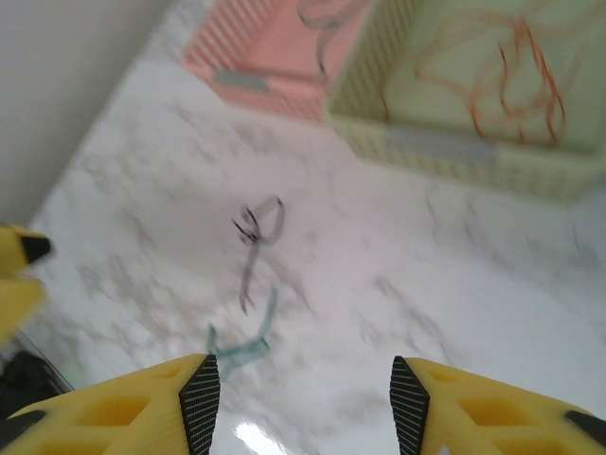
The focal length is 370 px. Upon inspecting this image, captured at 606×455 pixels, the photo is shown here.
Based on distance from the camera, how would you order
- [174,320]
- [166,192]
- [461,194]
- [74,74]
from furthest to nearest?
[74,74] > [166,192] > [174,320] > [461,194]

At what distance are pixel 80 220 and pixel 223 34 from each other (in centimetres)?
33.3

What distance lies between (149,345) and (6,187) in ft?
1.34

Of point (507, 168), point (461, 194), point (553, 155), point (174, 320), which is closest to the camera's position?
point (553, 155)

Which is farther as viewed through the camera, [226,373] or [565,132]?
[226,373]

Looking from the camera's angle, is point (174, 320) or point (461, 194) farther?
point (174, 320)

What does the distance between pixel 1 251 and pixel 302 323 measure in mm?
248

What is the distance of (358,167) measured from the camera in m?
0.39

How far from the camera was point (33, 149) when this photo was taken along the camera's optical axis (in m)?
0.61

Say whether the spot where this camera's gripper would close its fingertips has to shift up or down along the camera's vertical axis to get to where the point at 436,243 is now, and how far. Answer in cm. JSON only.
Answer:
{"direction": "up", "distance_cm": 2.4}

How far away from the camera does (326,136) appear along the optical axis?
415 millimetres

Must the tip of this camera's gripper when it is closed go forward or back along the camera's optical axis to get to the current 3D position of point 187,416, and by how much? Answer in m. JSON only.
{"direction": "back", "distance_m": 0.020}

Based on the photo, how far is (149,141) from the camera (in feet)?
1.78

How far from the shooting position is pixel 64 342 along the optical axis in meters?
0.47

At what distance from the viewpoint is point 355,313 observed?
0.33 meters

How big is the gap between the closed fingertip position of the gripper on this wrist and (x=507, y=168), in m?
0.23

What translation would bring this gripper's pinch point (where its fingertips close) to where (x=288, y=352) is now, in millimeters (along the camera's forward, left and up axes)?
(252, 14, -77)

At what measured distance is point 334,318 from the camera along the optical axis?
0.34 metres

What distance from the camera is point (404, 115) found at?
0.38 m

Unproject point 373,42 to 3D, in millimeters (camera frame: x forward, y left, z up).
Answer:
(352, -67, 178)

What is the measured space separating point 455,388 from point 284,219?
0.33 m

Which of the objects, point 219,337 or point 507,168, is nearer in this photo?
point 507,168

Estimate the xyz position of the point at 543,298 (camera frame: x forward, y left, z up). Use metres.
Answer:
(0.279, -0.181, -0.051)

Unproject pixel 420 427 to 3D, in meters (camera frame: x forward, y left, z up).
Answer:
(0.073, -0.023, -0.038)

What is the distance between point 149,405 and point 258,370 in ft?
0.98

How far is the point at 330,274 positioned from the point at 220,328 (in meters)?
0.13

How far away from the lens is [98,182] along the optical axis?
558 millimetres
